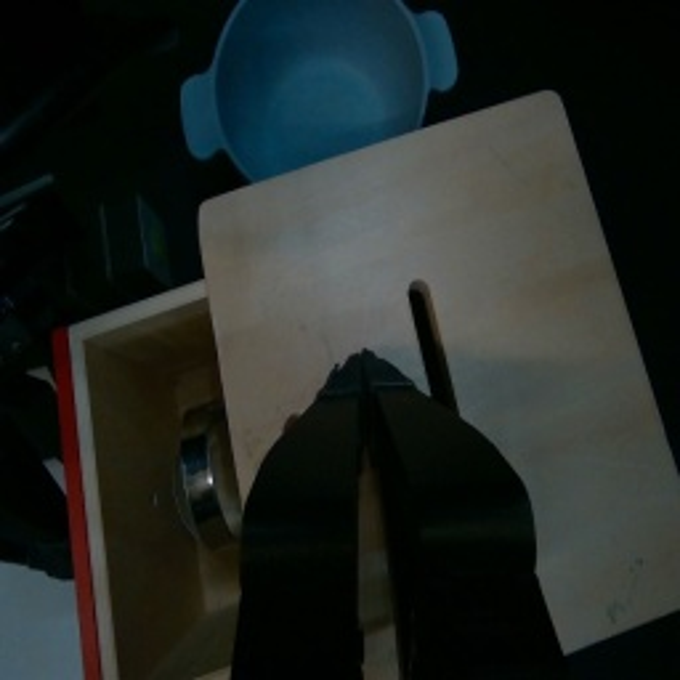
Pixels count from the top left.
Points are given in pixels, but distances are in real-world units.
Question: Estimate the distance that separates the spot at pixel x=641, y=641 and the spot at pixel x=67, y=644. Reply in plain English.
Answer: Approximately 33.1 cm.

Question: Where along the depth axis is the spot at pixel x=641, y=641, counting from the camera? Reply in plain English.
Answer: 24.2 cm or so.

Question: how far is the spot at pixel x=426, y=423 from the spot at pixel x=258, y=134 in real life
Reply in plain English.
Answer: About 22.8 cm.

